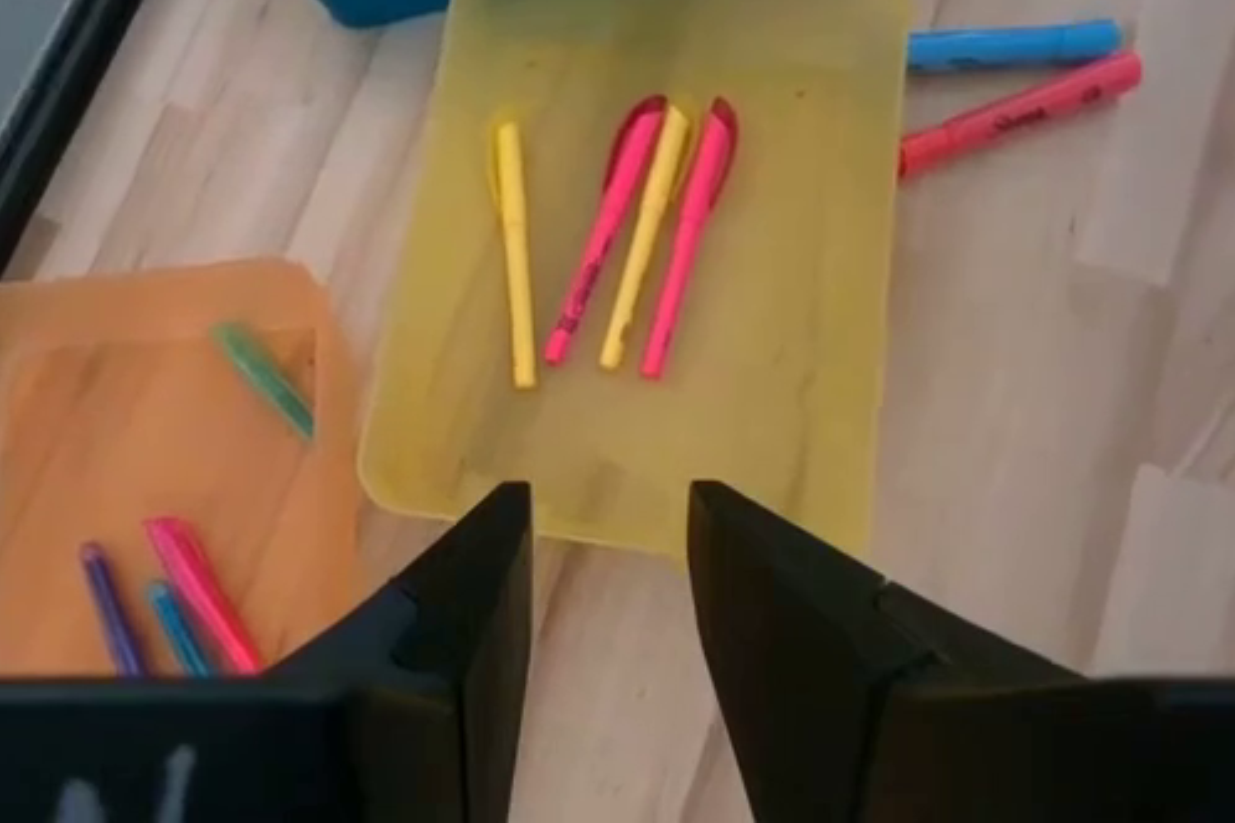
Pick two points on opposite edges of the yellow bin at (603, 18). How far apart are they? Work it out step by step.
Real size ≈ 22.1 cm
Edges: (411, 222), (888, 263)
Apparent size = √((888 − 411)² + (263 − 222)²) = 479 px
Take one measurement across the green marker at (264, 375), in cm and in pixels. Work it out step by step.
Real size ≈ 6.6 cm
Edges: (222, 324), (311, 431)
Apparent size = √((311 − 222)² + (431 − 324)²) = 139 px
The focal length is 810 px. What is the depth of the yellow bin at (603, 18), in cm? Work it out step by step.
Distance from the camera = focal length × real size ÷ apparent size = 810 × 22.1 ÷ 479 = 37.4 cm
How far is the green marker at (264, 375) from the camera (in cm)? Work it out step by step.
Distance from the camera = focal length × real size ÷ apparent size = 810 × 6.6 ÷ 139 = 38.5 cm
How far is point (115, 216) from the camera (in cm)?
39.8
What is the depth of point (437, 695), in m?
0.06
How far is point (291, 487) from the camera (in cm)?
36.4
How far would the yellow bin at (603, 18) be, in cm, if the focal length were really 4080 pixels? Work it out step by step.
Distance from the camera = focal length × real size ÷ apparent size = 4080 × 22.1 ÷ 479 = 188.2 cm
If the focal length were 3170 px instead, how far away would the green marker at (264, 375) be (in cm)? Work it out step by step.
Distance from the camera = focal length × real size ÷ apparent size = 3170 × 6.6 ÷ 139 = 150.5 cm
